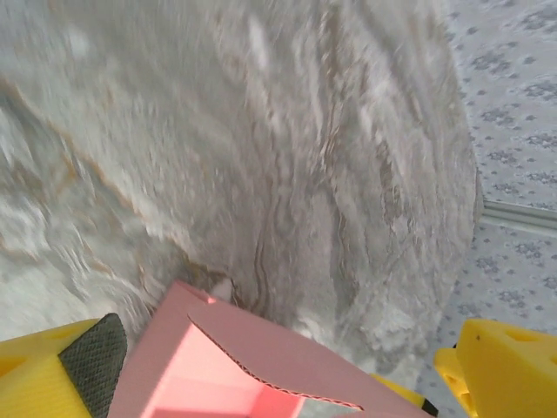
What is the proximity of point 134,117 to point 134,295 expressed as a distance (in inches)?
4.14

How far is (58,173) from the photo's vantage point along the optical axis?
166 mm

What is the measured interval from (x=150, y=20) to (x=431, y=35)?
357 millimetres

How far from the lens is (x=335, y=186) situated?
33.4 centimetres

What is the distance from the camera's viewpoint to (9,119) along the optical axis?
5.83 inches

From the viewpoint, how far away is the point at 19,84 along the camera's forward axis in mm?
148

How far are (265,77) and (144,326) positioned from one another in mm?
188

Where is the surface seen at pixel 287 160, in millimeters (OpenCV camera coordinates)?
(4, -40, 279)

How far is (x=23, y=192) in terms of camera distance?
0.157 m

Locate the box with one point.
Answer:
(262,358)

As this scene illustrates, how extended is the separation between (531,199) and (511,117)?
10.21 inches

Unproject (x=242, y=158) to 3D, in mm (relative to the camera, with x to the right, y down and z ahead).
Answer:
(-29, -37, 245)

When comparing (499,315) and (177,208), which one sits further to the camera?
(499,315)

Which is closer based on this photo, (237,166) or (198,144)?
(198,144)

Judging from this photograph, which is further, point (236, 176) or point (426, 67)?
point (426, 67)

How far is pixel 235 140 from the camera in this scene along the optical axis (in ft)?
0.779

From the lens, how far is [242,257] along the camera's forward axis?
26.5 cm

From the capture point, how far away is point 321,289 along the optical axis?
35.4cm
